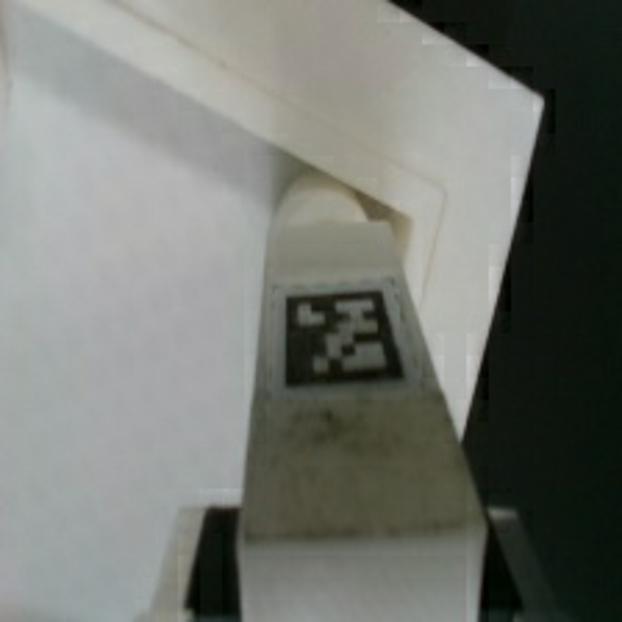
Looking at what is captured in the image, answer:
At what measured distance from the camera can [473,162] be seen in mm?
117

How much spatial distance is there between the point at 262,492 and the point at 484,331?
0.087m

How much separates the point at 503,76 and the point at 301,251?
5.9cm

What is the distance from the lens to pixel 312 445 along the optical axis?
6.5cm

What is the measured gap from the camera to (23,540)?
0.523 ft

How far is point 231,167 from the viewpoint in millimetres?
139

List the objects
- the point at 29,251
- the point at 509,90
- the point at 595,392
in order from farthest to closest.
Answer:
the point at 595,392 > the point at 29,251 > the point at 509,90

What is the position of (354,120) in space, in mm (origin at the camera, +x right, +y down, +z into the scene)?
(10, -27, 113)

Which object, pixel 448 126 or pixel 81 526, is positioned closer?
pixel 448 126

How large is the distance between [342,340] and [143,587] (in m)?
0.124

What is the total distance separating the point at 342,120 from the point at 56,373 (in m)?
0.108

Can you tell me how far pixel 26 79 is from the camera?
130 millimetres

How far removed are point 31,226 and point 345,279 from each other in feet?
0.349

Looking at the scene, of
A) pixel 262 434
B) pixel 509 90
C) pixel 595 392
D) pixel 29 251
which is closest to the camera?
pixel 262 434

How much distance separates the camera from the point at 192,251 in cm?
14.3

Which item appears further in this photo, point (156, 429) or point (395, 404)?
point (156, 429)

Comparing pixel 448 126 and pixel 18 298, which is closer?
pixel 448 126

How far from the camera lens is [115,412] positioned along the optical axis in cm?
15.2

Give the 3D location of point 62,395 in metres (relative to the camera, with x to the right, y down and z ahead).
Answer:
(-0.086, 0.017, 0.150)

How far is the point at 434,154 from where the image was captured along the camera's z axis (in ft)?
0.380

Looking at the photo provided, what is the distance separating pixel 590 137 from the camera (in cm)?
14.5

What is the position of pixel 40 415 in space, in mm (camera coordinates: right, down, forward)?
(-94, 21, 151)
